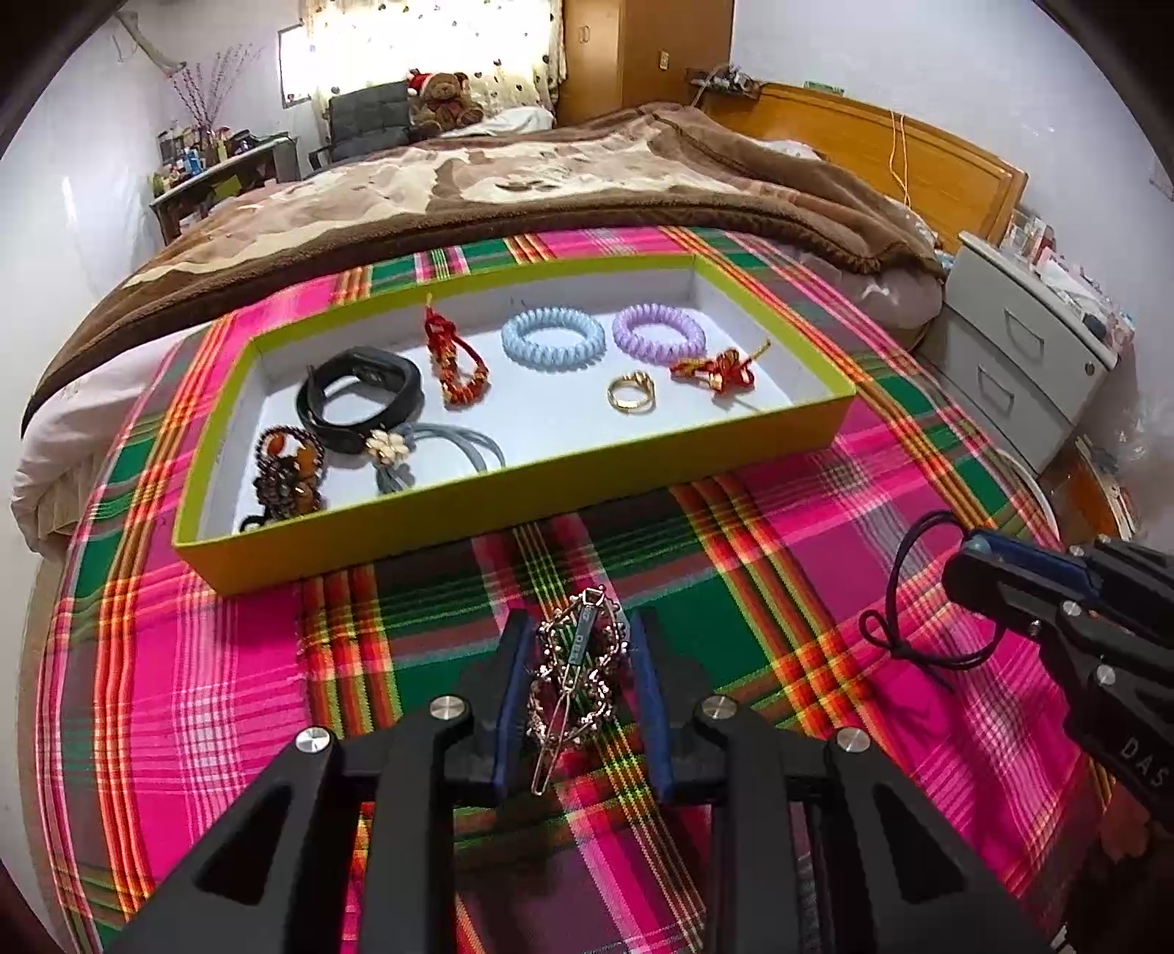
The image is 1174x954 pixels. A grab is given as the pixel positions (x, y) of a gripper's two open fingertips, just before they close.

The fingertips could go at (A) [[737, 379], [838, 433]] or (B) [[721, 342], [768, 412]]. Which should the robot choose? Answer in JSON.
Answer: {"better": "B", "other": "blocked"}

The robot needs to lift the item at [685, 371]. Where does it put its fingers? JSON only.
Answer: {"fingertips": [[671, 349], [770, 398]]}

